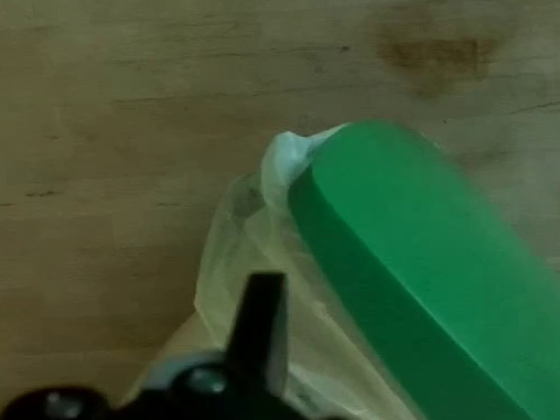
> Guess how far pixel column 476, row 410 is from the lens. Give it in inches. Digits only.
11.7
> distance camera pixel column 440, row 245
Give it in inches. Digits only.
13.7
> Tell me the distance from the viewpoint to the point @ column 452, row 289. Give it in inches. Digits only.
12.8
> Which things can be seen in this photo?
Green rounded object, translucent bag, wooden surface, black gripper part
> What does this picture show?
A smooth green object with a rounded end lies beside a crumpled, see-through plastic-like bag on a wooden surface, with part of a black gripper in the foreground.
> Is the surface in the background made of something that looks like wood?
Yes, it has a visible wood grain.
